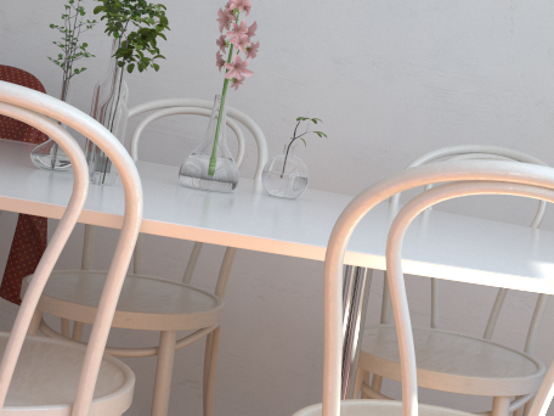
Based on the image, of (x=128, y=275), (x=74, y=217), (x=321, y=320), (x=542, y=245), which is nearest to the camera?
(x=74, y=217)

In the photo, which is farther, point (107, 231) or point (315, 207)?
point (107, 231)

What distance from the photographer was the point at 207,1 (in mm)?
2772

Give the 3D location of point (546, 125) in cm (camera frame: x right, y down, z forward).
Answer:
(67, -20, 265)

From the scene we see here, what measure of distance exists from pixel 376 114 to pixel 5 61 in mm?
980

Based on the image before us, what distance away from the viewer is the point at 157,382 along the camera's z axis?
2106 mm

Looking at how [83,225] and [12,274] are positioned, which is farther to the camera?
[83,225]

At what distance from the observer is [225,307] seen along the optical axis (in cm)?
282

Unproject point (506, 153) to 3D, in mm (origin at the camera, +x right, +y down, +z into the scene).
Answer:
(504, -118, 2336)

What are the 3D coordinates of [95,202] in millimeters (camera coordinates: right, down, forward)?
(-241, -9, 1472)

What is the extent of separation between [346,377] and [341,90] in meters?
1.10

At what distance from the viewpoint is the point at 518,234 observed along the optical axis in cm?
194

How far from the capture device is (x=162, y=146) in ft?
9.25

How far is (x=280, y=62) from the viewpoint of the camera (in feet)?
9.02

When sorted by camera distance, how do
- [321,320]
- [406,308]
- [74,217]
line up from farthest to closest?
[321,320] → [74,217] → [406,308]

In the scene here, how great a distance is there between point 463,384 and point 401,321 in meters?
0.72

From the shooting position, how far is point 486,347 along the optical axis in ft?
7.23

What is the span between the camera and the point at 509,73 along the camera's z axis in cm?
265

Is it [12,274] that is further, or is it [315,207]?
[12,274]

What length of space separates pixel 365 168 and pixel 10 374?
1501 mm

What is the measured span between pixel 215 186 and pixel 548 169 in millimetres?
836

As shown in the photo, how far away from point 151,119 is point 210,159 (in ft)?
2.14

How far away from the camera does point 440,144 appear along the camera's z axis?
269cm
